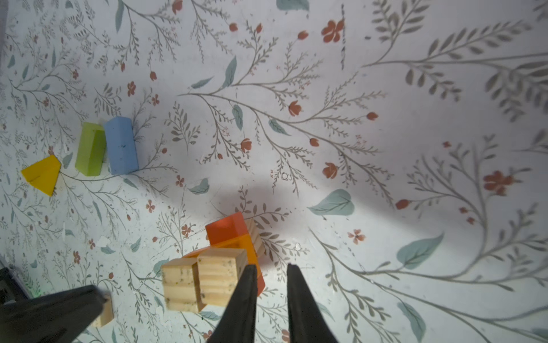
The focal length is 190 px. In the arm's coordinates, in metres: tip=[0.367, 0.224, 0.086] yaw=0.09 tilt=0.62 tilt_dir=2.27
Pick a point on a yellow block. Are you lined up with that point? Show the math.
Yellow block: at (46, 175)
Where the gripper would land if lowered straight down: (302, 234)
Error right in the image ≈ -0.394 m
Error up in the image ≈ 0.046 m
Image right, in the arm's axes = (cos(yaw), sin(yaw)) = (cos(0.09), sin(0.09)) = (0.996, 0.090)
Image up, in the arm's axes = (-sin(yaw), cos(yaw)) = (-0.090, 0.996)
Move = error right × image right + error up × image up = -0.394 × (0.996, 0.090) + 0.046 × (-0.090, 0.996) = (-0.397, 0.010) m
Goal = tip + move = (0.367, 0.224) + (-0.397, 0.010) = (-0.030, 0.234) m
Length of the move = √((-0.397)² + 0.010²) = 0.397 m
Lined up (within 0.02 m)? 0.397 ≥ 0.02, so no
